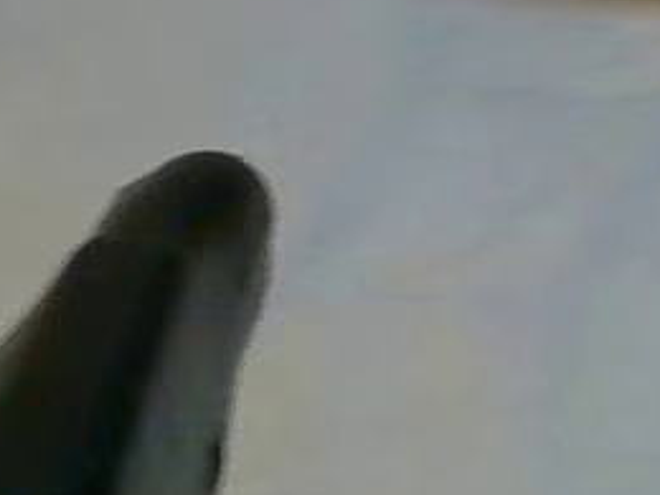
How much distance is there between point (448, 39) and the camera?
429 mm

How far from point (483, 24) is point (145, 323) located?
38.2cm

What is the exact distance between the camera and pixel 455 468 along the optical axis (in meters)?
0.28

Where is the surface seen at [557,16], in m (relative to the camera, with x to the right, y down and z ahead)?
(0.098, -0.099, 0.432)

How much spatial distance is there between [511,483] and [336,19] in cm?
24.5

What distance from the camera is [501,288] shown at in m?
0.33

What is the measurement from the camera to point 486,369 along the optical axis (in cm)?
30.3

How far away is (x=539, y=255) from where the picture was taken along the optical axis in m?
0.33

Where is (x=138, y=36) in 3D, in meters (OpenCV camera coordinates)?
(-0.086, -0.095, 0.468)

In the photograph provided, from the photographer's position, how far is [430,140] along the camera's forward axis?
383mm

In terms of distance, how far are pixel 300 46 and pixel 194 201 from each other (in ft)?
1.17

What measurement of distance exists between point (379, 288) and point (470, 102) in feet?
0.33

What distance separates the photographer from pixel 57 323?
75 mm

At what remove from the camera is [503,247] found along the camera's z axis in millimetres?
337

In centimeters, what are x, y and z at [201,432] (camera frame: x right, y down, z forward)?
(-1.0, 1.5, 8.7)

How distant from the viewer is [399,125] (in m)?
0.39
